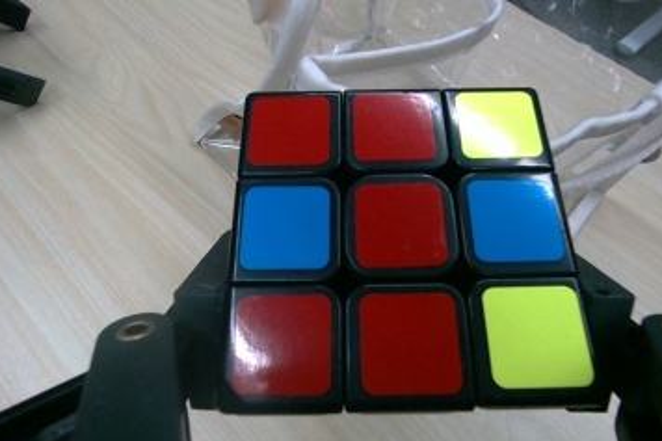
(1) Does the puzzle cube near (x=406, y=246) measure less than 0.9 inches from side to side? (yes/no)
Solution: No.
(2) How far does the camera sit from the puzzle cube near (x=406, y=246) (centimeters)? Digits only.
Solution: 6.0
